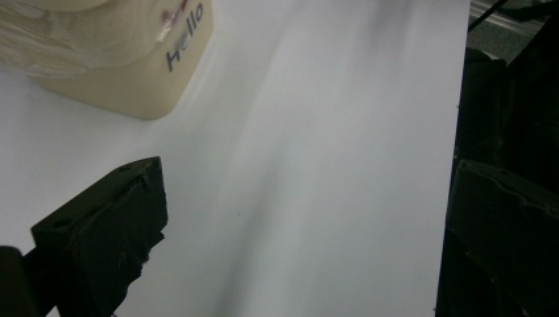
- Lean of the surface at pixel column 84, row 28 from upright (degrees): 4°
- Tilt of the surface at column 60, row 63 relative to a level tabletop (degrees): 90°
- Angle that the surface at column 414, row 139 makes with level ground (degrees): 0°
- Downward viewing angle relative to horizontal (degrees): 70°
